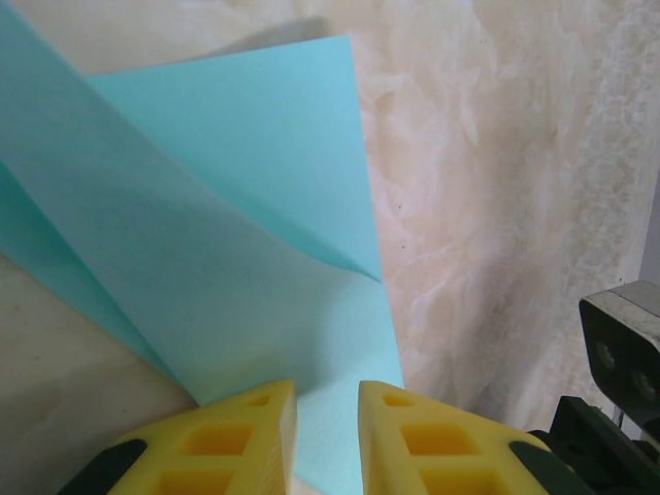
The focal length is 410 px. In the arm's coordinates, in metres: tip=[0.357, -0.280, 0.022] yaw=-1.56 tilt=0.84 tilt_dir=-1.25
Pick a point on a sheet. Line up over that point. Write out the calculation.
Sheet: pixel (237, 227)
Where the gripper would land: (308, 389)
Gap right in the picture: about -0.017 m
Gap up in the picture: about 0.041 m
Picture right, in the arm's axes = (cos(yaw), sin(yaw)) = (cos(-1.56), sin(-1.56)) = (0.011, -1.000)
Picture up, in the arm's axes = (-sin(yaw), cos(yaw)) = (1.000, 0.011)
Move = gap right * picture right + gap up * picture up = -0.017 * (0.011, -1.000) + 0.041 * (1.000, 0.011) = (0.041, 0.017) m
New position = tip + move = (0.357, -0.280) + (0.041, 0.017) = (0.398, -0.263) m
Distance to move = sqrt(0.041^2 + 0.017^2) = 0.044 m
Already lined up (within 0.02 m)? 0.044 >= 0.02, so no
